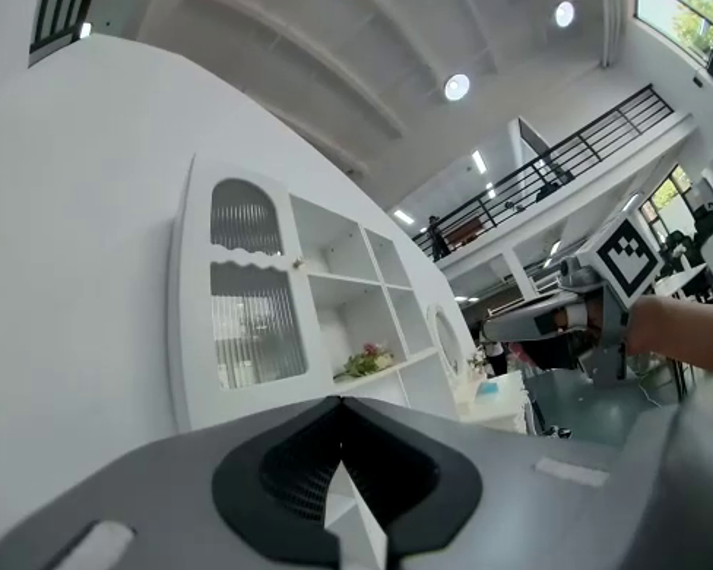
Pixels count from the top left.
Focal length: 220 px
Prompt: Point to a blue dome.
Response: I don't see any blue dome in this image.

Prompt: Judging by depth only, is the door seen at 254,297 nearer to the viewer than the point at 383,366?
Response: Yes

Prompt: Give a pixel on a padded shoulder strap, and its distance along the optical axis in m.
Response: I can't tell, because I don't see any padded shoulder strap.

